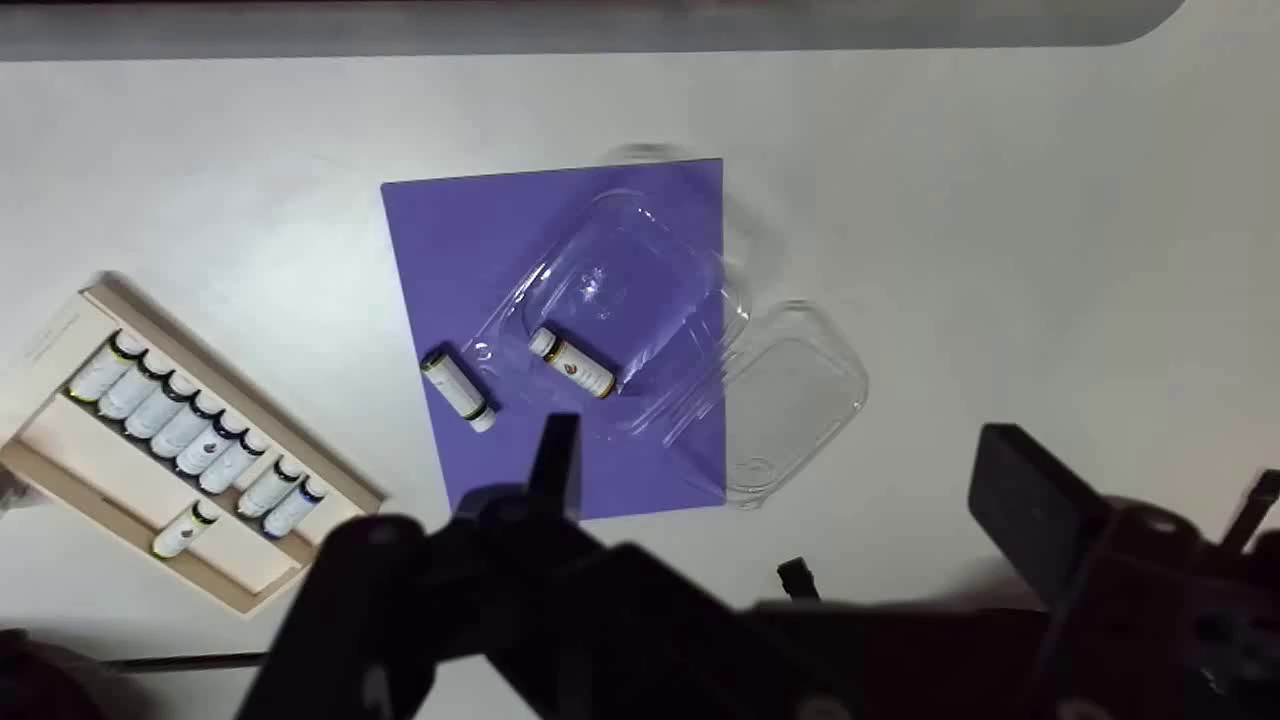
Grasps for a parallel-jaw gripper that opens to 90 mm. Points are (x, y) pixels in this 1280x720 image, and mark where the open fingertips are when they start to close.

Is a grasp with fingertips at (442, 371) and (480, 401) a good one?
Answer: No

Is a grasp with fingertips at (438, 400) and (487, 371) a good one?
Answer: Yes

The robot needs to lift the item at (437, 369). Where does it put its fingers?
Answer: [[437, 411], [487, 358]]

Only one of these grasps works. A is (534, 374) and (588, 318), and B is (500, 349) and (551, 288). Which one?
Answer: A

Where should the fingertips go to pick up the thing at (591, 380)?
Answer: [[550, 384], [600, 327]]

